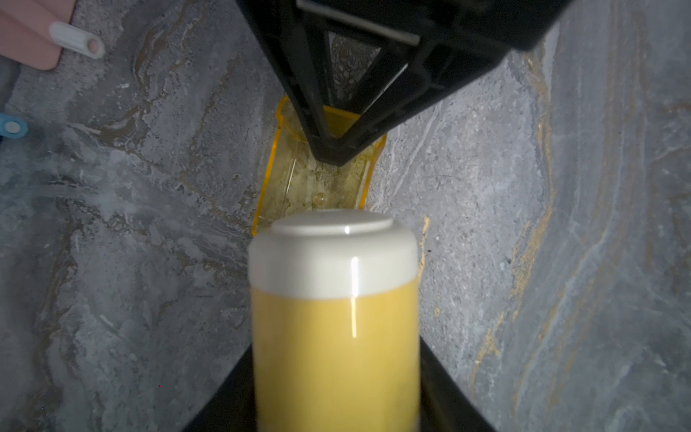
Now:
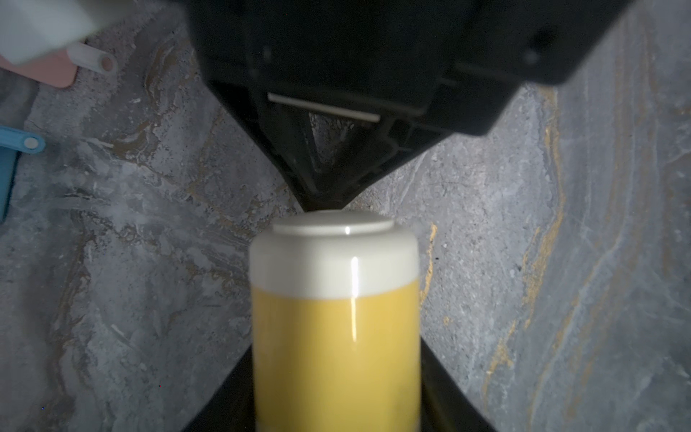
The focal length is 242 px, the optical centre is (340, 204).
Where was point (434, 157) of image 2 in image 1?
[429, 150]
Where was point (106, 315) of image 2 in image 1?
[94, 306]
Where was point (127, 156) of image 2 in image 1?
[116, 143]
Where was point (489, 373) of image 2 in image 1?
[477, 362]
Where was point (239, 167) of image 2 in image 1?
[232, 157]
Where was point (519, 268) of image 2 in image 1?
[509, 261]
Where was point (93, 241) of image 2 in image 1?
[80, 230]
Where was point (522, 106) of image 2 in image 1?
[516, 100]
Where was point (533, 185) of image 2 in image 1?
[525, 179]
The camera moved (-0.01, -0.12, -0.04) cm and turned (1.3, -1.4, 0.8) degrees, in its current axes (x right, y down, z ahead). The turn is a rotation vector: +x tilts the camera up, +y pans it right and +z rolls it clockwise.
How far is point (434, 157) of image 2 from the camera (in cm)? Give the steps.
In image 1: (429, 150)
Lens distortion: small
Corrected for the turn = (429, 150) rotated by (-1.3, 1.4, -0.8) degrees = (435, 154)
Parallax in y = 154 − 157 = -3 px, too small to triangulate
Depth ≈ 12.7 cm
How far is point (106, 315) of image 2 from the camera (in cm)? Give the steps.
In image 1: (94, 306)
Lens distortion: small
Corrected for the turn = (94, 306) rotated by (-1.3, 1.4, -0.8) degrees = (105, 313)
Parallax in y = 313 − 315 = -2 px, too small to triangulate
Depth ≈ 14.1 cm
